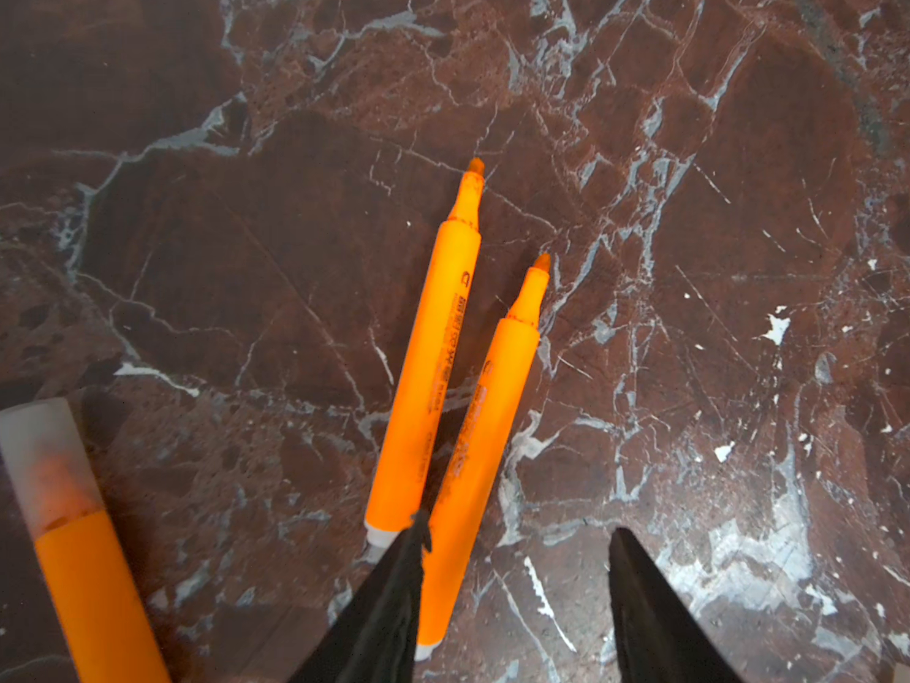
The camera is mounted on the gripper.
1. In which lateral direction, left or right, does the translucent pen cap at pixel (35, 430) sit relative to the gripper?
left
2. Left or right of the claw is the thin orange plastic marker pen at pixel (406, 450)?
left
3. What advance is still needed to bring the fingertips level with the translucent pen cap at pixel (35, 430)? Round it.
3 cm
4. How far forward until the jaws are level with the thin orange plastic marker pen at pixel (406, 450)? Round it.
4 cm
